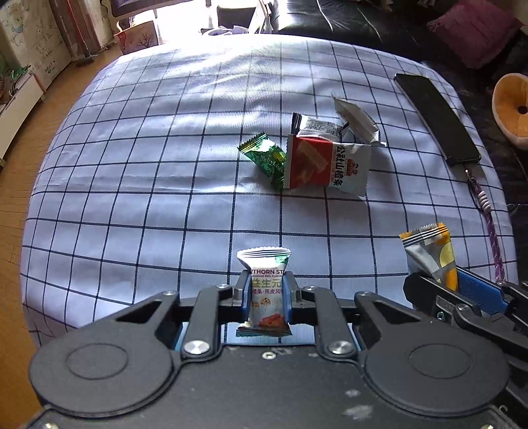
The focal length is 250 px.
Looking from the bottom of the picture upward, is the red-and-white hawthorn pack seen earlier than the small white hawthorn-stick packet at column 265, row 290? No.
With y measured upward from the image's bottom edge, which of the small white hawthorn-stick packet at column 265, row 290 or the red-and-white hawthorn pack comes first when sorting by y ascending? The small white hawthorn-stick packet.
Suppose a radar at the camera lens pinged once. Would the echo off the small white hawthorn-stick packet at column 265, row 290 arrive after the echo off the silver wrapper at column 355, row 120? No.
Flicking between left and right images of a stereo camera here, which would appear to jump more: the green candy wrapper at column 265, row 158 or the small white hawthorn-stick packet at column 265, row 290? The small white hawthorn-stick packet.
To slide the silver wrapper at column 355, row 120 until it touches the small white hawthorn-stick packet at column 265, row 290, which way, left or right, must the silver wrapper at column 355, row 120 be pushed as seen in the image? Left.
